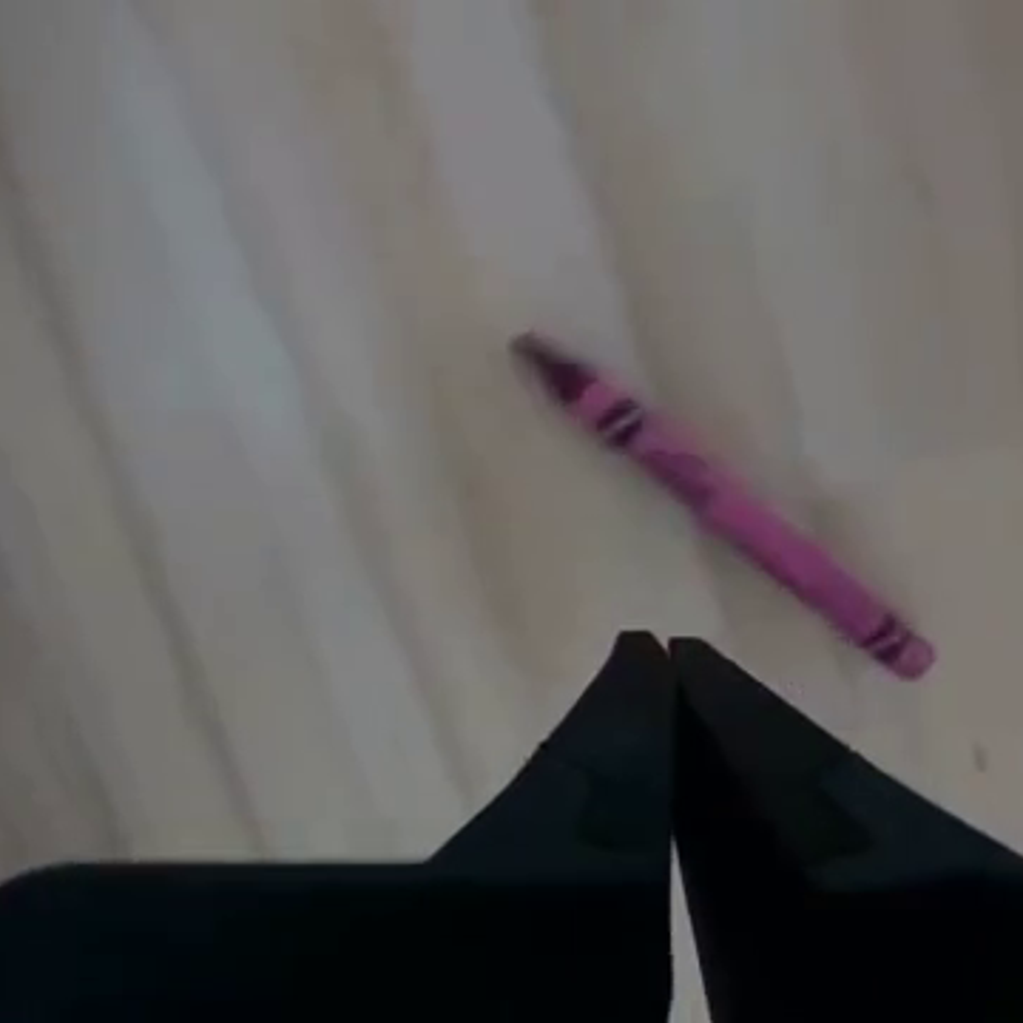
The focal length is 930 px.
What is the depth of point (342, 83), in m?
0.153
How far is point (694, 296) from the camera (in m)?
0.162
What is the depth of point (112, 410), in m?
0.159
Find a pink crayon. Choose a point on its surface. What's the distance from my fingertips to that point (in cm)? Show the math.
Where the fingertips would meet: pixel (674, 672), depth ≈ 10.9 cm
Pink crayon: pixel (726, 507), depth ≈ 16.5 cm
Forward = object depth - fingertip depth = 16.5 - 10.9 = 5.6 cm
Right of the fingertips ≈ 1.5 cm
Down from the fingertips ≈ -2.0 cm
Straight-line distance = √(forward² + right² + down²) = √(5.6² + 1.5² + (-2.0)²) = 6.1 cm
